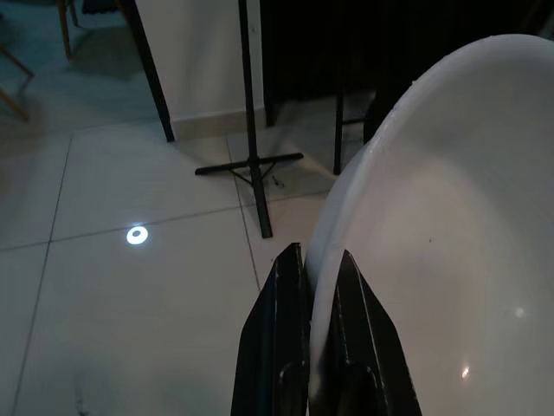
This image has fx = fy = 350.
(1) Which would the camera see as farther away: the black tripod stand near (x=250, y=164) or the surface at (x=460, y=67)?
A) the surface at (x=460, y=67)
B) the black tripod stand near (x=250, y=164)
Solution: B
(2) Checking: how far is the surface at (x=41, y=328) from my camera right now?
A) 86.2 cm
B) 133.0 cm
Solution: A
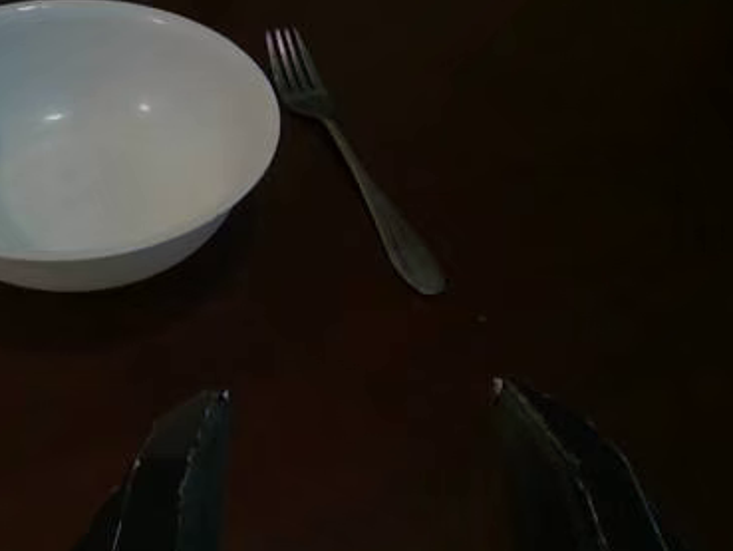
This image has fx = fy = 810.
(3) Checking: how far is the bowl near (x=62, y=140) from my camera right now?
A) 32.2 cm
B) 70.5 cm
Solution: A
